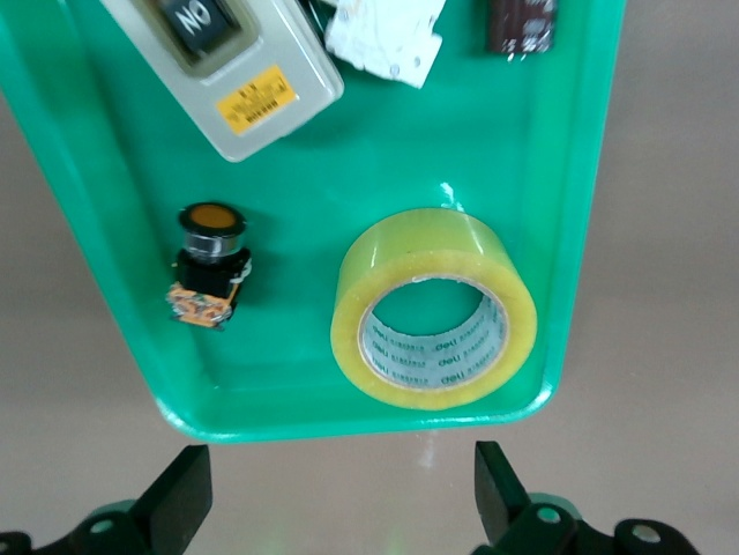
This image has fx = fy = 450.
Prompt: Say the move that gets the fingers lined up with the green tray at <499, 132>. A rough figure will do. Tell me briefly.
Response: Approximately 8 centimetres right and 13 centimetres up.

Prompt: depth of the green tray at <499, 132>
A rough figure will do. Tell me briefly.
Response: 23 centimetres, roughly.

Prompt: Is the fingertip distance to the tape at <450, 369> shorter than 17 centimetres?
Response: Yes.

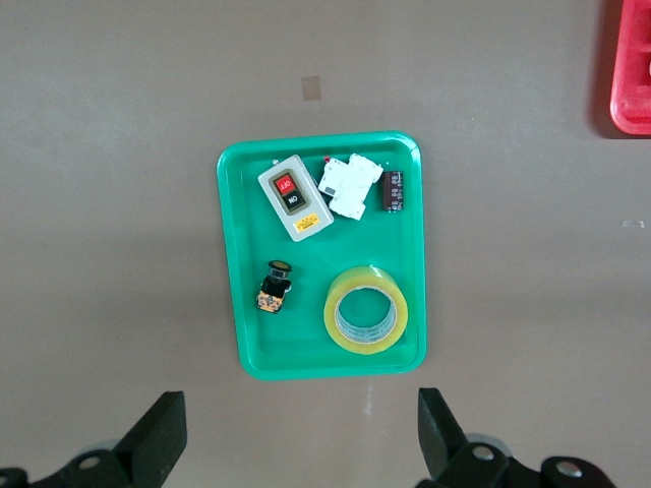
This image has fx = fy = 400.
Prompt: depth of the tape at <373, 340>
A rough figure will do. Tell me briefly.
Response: 53 centimetres, roughly.

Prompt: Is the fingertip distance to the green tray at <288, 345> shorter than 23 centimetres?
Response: No.

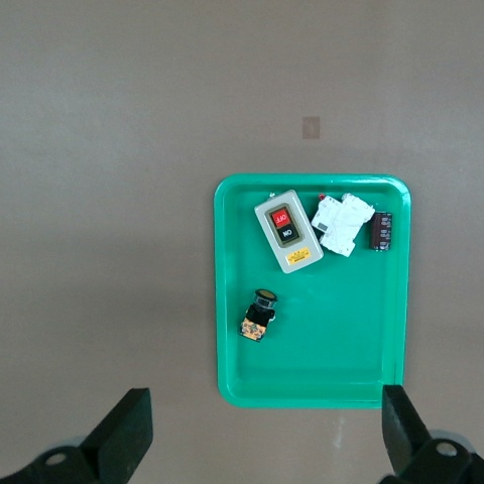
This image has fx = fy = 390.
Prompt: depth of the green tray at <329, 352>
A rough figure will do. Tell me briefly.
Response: 58 centimetres, roughly.

